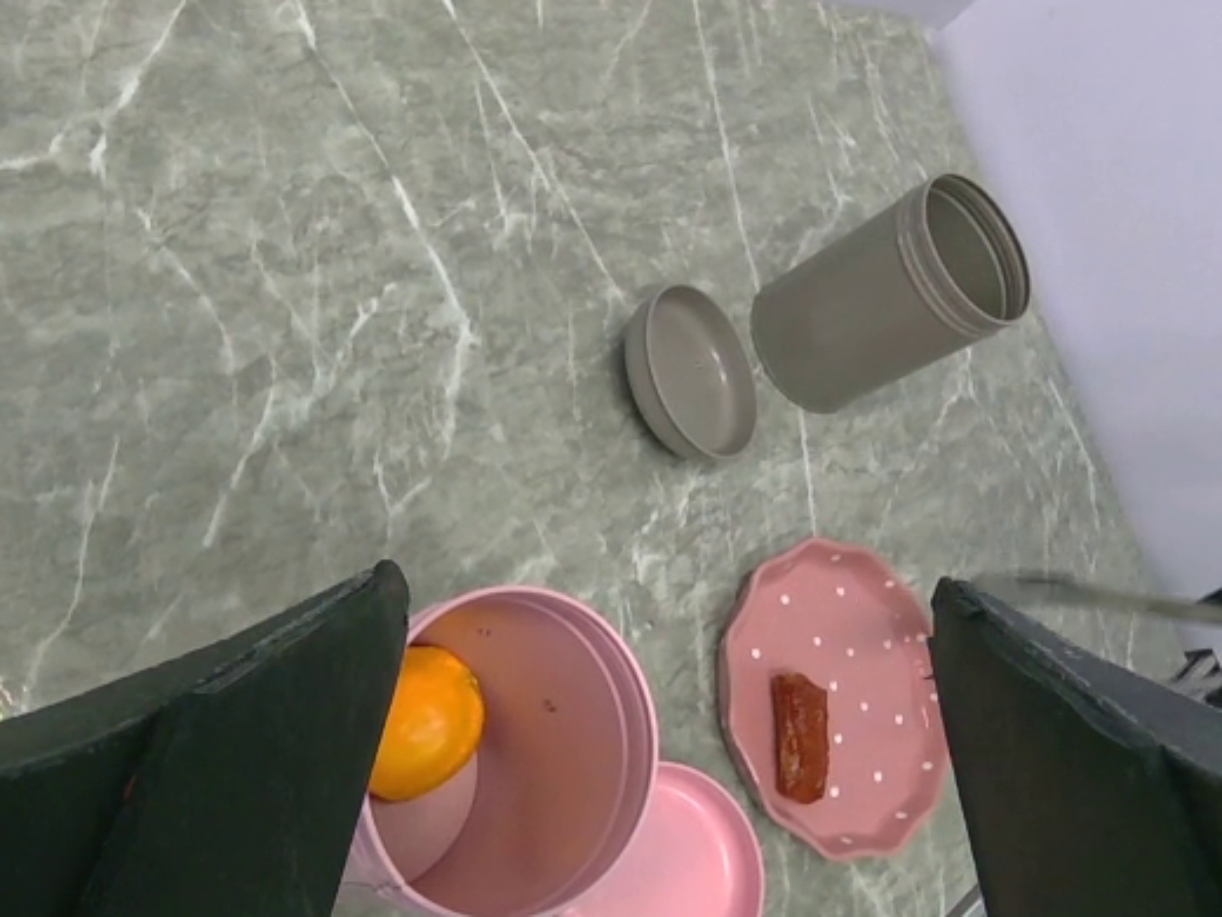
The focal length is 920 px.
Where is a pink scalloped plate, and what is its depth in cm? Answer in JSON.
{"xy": [828, 614], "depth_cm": 59.9}
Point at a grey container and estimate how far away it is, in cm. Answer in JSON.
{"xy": [922, 280], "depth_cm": 53.9}
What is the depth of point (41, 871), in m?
0.069
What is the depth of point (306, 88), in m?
0.485
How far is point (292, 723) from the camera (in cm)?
11.0
